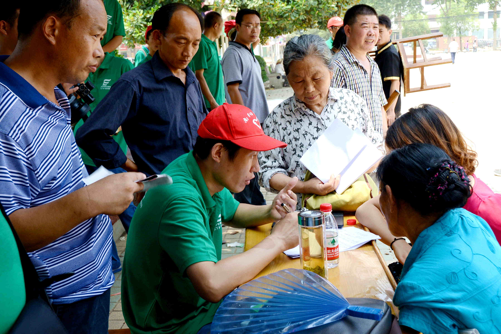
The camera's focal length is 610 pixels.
- What is the maximum extent of the clear water bottle seen at [331, 236]? Report lengths in m. Round it.
- Approximately 0.2 metres
- The red baseball cap seen at [237, 127] and the white paper document seen at [344, 241]: which is the larger item?
- The white paper document
- Which of the yellow cloth bag seen at [343, 199] or the clear water bottle seen at [331, 236] is the shorter distance from the camera?
- The clear water bottle
- Say which is nearer to the lens: the black camera or the white paper document seen at [344, 241].
- The white paper document
